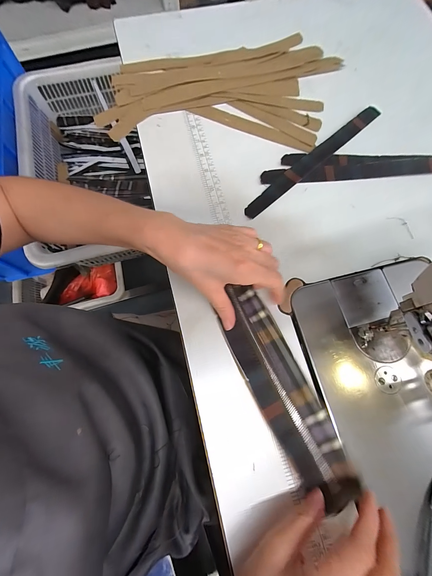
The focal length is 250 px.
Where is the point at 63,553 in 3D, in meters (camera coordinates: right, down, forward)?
(-0.088, 0.152, 0.145)

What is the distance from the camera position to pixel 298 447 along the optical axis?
238 millimetres

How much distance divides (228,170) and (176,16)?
33.2cm

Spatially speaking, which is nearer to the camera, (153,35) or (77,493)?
(77,493)

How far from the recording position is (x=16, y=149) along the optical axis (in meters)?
0.48

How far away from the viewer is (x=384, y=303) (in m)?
0.28

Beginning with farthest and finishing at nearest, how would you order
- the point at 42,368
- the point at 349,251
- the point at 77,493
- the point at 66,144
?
the point at 66,144 → the point at 349,251 → the point at 42,368 → the point at 77,493

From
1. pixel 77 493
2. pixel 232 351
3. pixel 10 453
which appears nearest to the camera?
pixel 10 453

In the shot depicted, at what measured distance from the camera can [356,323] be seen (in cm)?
27.9

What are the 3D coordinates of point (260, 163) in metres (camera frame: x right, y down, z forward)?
(0.059, -0.164, 0.333)

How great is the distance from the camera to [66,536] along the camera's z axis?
0.15 meters

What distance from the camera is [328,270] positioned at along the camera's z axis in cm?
29.4

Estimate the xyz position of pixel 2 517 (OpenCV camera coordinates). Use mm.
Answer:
(-104, 112, 123)

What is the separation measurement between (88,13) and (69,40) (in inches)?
7.34

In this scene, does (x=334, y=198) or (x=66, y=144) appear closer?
(x=334, y=198)

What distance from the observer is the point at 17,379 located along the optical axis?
0.17 meters

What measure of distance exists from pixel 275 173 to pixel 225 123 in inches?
4.28

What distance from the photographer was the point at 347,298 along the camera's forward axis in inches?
11.23

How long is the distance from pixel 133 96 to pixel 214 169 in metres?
0.16

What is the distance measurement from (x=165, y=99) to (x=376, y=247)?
34.5 cm

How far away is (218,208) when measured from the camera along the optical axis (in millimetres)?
317

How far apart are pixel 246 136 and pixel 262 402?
33.8cm

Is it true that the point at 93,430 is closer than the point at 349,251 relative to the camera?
Yes
